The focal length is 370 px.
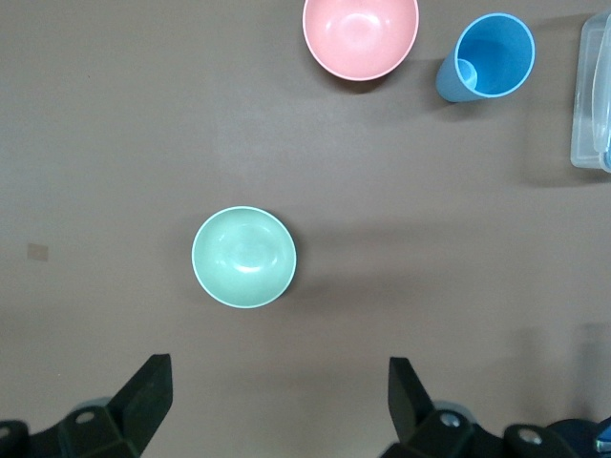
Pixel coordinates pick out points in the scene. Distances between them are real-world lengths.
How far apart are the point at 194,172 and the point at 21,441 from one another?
0.45 meters

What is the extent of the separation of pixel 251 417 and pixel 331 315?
0.21m

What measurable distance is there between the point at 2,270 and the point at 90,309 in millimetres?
139

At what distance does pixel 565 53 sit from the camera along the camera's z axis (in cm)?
47.9

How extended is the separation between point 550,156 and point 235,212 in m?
0.43

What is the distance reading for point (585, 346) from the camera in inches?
21.43

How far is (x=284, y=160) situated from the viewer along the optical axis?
0.51m

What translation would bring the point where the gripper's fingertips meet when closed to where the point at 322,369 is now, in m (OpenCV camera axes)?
(0.032, 0.151, 0.394)

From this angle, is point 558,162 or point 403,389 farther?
point 558,162

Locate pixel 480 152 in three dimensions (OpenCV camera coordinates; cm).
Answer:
(23.6, -10.7, 50.1)

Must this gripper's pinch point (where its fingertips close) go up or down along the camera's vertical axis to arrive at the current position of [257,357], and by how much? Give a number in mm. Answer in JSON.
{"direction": "down", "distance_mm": 132}

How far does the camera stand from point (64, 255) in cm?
53.5

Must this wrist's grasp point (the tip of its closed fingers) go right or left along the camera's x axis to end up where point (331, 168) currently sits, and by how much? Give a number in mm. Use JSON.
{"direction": "right", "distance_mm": 44}

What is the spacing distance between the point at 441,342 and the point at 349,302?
0.492ft

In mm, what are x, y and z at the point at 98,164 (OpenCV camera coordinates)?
(-293, -92, 513)

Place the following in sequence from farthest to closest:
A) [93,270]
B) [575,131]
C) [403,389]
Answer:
[93,270] > [575,131] > [403,389]

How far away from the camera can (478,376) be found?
1.819 ft

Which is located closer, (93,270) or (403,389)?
(403,389)

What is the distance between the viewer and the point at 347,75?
45.3 cm

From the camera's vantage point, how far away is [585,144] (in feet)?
1.57

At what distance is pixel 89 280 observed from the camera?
1.774ft

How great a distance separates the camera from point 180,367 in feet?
1.84

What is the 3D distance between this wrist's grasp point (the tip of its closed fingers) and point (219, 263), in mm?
372

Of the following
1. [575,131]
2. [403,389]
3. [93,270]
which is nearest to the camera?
[403,389]

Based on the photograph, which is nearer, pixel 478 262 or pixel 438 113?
pixel 438 113

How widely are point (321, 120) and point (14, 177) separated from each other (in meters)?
0.44

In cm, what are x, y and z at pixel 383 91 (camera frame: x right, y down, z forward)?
(10.0, -18.6, 49.1)
